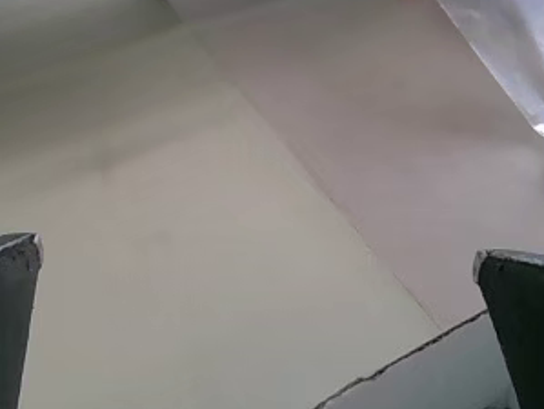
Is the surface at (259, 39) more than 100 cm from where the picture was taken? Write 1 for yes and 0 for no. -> 0
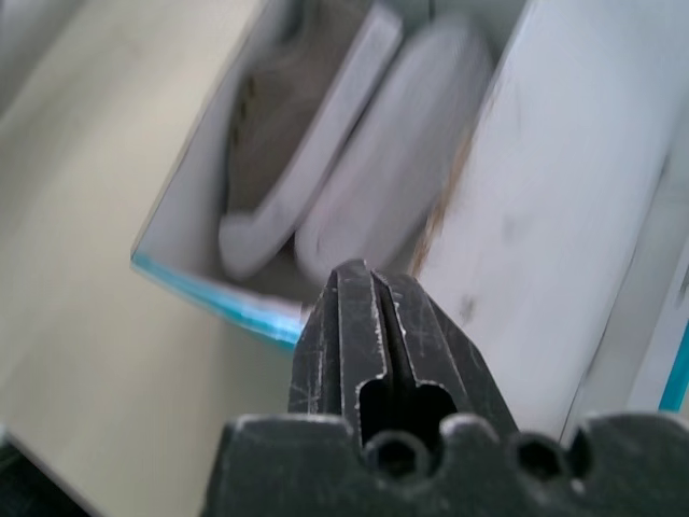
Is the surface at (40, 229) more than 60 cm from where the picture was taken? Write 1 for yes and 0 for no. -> 0
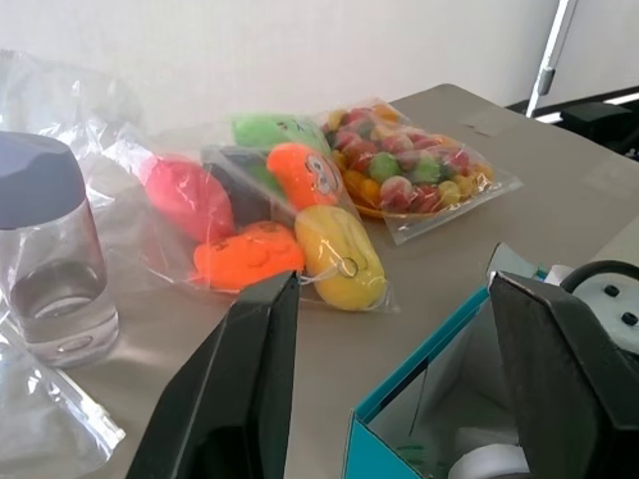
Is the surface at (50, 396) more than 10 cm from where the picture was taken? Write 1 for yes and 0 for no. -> 1
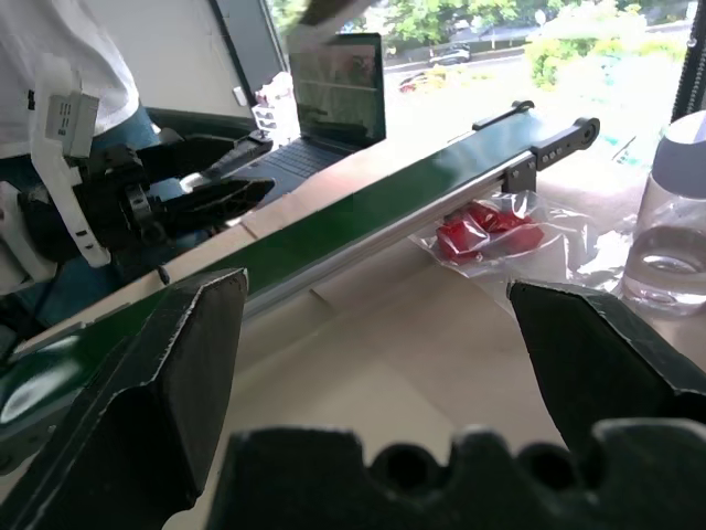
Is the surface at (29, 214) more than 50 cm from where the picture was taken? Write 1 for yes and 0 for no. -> 0
